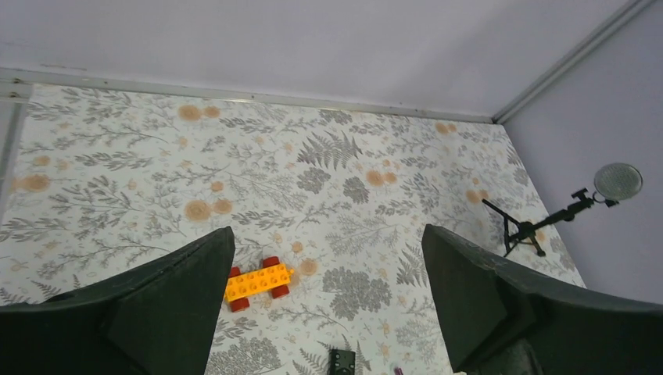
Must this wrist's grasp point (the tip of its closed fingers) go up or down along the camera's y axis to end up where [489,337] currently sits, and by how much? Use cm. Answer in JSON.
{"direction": "down", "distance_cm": 1.9}

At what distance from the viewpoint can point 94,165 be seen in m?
0.522

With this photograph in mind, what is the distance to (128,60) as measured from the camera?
0.584 m

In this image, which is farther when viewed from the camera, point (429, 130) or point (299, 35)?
point (429, 130)

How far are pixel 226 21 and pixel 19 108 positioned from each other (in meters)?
0.352

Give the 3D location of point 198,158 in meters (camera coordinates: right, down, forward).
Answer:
(-0.237, -0.057, 0.591)

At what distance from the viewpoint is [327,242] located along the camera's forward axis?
23.85 inches

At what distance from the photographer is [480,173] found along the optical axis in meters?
0.858

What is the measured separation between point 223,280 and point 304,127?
60.2 cm

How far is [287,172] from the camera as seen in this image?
2.115 feet

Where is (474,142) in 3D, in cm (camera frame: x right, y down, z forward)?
(38.2, -13.2, 90.8)

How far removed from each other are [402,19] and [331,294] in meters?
0.517

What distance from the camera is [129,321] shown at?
0.243ft

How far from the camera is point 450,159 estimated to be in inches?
33.07

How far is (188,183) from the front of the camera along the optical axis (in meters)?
0.563

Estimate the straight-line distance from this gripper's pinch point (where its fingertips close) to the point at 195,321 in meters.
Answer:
0.063

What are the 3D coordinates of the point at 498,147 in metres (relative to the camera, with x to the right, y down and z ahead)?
(0.464, -0.123, 0.939)

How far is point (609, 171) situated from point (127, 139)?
0.713 meters

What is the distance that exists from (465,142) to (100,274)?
83.9 cm

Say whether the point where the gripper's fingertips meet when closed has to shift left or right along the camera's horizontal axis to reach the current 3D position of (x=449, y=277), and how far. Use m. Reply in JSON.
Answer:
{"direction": "right", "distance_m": 0.043}

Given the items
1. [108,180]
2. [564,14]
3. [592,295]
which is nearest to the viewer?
[592,295]

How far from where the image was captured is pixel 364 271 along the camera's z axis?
60.6cm

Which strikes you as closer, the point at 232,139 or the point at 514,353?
the point at 514,353

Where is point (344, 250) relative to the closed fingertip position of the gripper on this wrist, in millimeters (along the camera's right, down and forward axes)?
(23, 89, 461)

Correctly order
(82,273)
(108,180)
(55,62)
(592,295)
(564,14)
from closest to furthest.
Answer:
(592,295) < (82,273) < (108,180) < (55,62) < (564,14)

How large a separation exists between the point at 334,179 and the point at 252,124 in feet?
0.644
